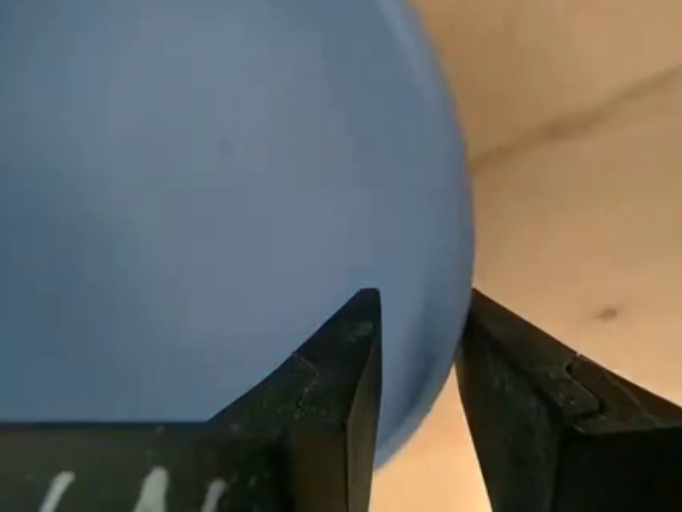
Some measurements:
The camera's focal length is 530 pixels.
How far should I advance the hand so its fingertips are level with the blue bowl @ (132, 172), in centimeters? ~6.2 cm
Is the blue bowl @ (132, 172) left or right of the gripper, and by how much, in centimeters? left: 8.7 cm
